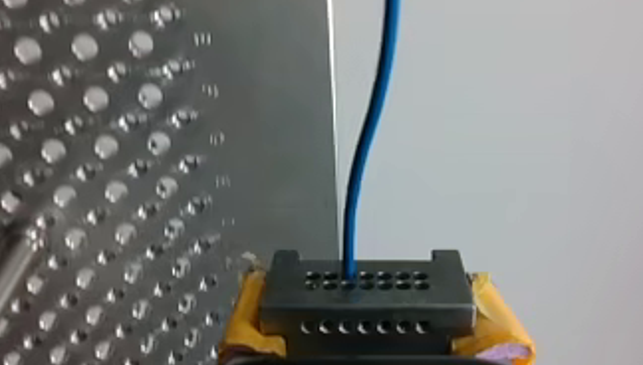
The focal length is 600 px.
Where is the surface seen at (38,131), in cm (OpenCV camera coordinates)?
(-11.0, -1.9, 24.1)

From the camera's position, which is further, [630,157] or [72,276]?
[630,157]

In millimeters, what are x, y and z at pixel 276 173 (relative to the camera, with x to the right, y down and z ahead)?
(-19, -4, 261)

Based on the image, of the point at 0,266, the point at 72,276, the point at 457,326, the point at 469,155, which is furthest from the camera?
the point at 469,155

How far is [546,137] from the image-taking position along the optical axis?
1.008 metres

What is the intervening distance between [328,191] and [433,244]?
2.691ft

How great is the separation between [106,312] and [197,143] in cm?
9.2

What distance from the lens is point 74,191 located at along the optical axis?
0.253m

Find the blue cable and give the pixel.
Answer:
[370, 133]

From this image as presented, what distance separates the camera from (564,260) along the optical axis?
111.6 cm

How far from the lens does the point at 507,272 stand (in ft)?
3.632

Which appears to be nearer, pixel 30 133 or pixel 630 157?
pixel 30 133

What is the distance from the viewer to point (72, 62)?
233 millimetres

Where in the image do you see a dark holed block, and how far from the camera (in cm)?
(409, 302), 11.1 cm

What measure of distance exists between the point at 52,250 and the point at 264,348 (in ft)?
0.599

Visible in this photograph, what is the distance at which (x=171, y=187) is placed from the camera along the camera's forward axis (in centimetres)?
25.7

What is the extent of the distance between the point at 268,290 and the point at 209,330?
0.183 metres

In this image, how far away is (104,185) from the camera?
0.254 m

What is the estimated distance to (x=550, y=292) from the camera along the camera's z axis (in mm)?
1141
